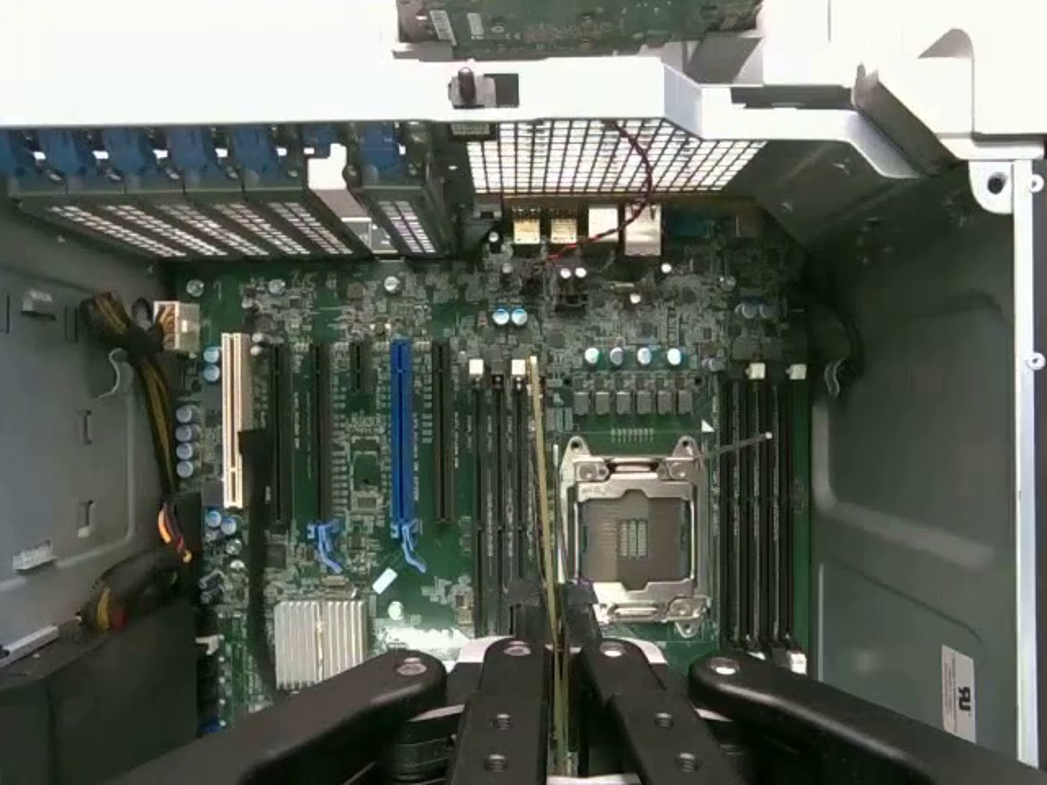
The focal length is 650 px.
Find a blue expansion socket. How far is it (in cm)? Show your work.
Pixel: (401, 380)
Endpoints: (396, 339), (409, 563)
Apparent size = sqrt((409 - 396)**2 + (563 - 339)**2) = 224 px
Actual size ~ 11.0 cm
Distance from the camera = focal length * actual size / apparent size = 650 * 11.0 / 224 = 31.9 cm
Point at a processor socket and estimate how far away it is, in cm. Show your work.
Pixel: (633, 522)
Endpoints: (633, 457), (633, 622)
Apparent size = 622 - 457 = 165 px
Actual size ~ 8.3 cm
Distance from the camera = focal length * actual size / apparent size = 650 * 8.3 / 165 = 32.7 cm
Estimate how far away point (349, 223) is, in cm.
26.9
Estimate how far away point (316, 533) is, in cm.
31.7
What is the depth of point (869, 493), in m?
0.28
